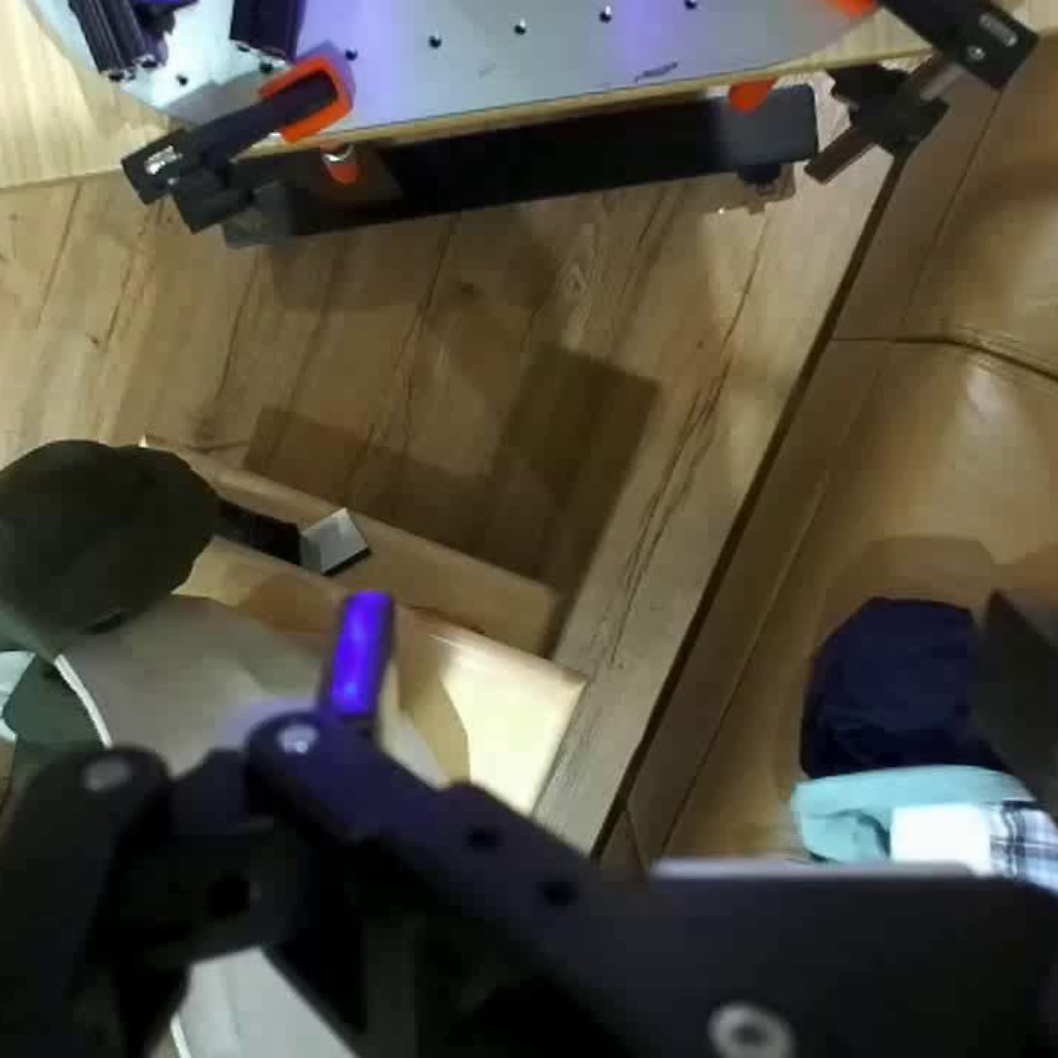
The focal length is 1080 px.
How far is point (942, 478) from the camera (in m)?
0.89
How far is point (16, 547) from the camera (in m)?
0.60
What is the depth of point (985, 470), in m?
0.88
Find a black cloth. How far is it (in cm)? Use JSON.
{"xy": [886, 700], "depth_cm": 80.8}
